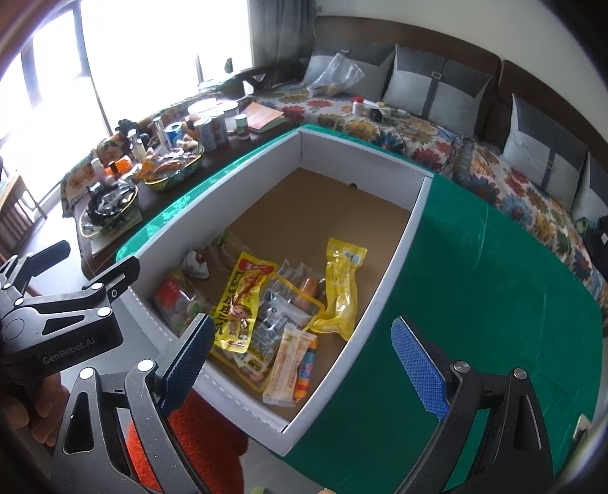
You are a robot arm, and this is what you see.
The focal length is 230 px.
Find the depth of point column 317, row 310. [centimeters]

roughly 31.7 cm

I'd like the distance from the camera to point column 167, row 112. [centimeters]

roughly 93.5 cm

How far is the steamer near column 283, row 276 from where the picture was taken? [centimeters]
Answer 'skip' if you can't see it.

skip

